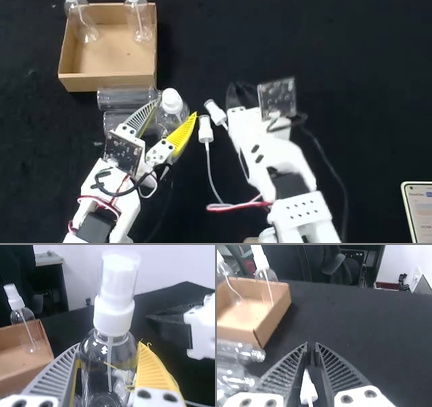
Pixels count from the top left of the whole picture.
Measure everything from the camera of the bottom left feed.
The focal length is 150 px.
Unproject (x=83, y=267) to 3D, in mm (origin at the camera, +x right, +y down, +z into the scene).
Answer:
(-221, -610, 1684)

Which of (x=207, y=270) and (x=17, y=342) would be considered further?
(x=207, y=270)

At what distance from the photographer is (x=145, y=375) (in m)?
0.094

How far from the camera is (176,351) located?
0.326 metres

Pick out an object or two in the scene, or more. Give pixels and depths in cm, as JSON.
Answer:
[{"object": "bottle", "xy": [101, 369], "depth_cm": 10.5}]

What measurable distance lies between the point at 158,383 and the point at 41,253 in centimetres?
175.8

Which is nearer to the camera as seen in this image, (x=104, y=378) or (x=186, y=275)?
(x=104, y=378)

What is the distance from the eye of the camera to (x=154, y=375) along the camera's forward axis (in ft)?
0.307

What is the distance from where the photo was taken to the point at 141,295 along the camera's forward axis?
61.6 centimetres

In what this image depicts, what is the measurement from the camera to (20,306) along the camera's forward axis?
10.64 inches

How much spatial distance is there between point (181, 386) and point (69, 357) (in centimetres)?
22.5

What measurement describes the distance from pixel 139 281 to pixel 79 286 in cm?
88.6

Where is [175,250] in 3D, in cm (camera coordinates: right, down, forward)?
(38.4, -38.6, 81.9)

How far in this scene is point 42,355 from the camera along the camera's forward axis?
32.5cm

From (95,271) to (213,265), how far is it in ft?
3.551

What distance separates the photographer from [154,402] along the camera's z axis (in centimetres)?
7.3

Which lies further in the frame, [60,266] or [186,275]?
[60,266]

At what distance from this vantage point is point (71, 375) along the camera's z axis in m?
0.095
